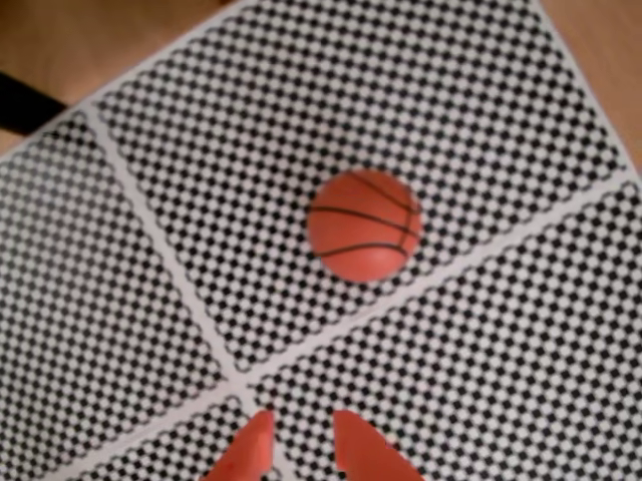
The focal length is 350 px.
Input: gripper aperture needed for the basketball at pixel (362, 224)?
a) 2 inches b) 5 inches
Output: a) 2 inches
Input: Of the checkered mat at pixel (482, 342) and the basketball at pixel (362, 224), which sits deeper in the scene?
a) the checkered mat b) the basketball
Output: a) the checkered mat
